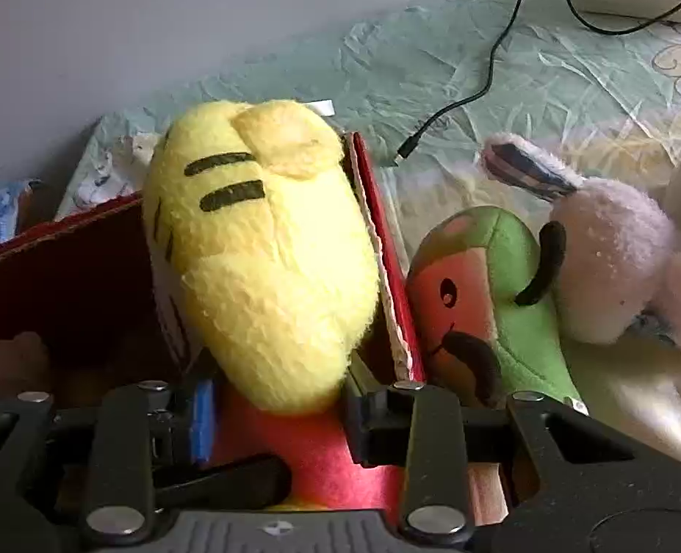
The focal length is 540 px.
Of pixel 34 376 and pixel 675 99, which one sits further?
pixel 675 99

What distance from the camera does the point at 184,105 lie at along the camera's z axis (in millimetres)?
578

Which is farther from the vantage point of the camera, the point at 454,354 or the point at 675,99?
the point at 675,99

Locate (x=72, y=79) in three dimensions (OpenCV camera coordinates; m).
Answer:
(-0.335, -0.245, 0.595)

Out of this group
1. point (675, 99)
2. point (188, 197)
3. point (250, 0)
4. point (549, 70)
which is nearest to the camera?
point (188, 197)

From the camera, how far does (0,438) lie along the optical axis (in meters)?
0.07

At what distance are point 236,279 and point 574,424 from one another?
76 millimetres

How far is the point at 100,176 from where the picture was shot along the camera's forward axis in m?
0.53

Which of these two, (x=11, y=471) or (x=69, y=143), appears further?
(x=69, y=143)

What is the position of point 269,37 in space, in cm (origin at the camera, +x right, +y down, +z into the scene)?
(-7.8, -27.7, 58.9)

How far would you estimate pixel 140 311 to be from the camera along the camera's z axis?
303 millimetres

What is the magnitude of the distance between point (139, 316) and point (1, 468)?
0.26m

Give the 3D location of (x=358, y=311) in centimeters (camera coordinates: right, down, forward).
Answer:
(0.4, 0.8, 12.7)

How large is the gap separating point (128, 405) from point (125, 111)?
620mm

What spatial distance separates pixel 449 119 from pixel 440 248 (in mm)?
207

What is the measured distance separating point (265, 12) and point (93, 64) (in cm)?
22.4

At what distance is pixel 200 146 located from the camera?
13.6 centimetres

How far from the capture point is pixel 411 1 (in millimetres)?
569

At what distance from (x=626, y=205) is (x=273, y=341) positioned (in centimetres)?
18.1

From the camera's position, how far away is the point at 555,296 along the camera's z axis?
0.779 ft

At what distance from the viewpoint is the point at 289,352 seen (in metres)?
0.12

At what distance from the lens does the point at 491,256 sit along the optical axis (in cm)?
23.6

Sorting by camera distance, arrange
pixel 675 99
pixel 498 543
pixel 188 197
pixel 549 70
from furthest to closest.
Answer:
pixel 549 70
pixel 675 99
pixel 188 197
pixel 498 543
